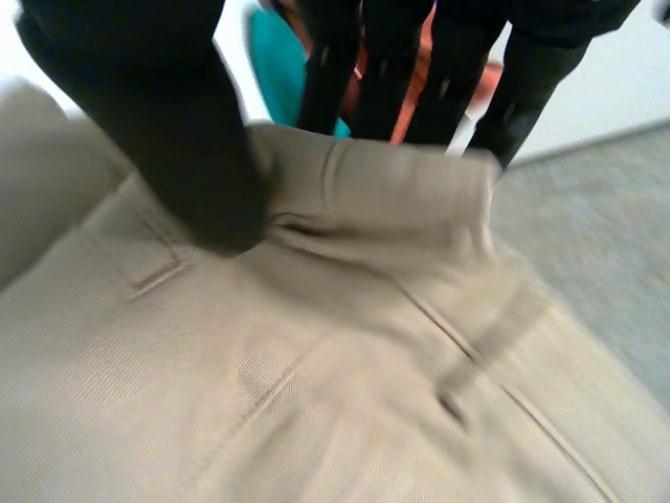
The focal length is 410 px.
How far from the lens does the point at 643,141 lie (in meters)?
0.77

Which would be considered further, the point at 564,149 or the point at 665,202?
the point at 564,149

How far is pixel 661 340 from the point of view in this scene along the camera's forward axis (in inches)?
22.46

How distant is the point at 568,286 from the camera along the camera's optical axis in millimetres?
669

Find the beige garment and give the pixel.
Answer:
(314,368)

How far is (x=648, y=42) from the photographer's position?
2.222ft

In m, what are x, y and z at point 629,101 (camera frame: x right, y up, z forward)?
(0.544, 0.268, 0.744)

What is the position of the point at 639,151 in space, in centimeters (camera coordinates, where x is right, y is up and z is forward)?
(57.6, 18.1, 76.3)

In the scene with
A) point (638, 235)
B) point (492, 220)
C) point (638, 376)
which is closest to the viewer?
point (638, 376)

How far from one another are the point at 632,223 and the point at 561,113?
9.36 inches

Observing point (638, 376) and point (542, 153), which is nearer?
point (638, 376)

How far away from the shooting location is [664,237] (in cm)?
65.1

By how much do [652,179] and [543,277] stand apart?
0.27 meters

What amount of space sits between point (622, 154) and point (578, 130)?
0.299 feet

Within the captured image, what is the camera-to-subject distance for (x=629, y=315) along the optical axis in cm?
60.5

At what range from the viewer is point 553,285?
682mm

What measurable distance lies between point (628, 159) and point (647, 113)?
0.09m

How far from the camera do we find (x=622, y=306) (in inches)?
24.31
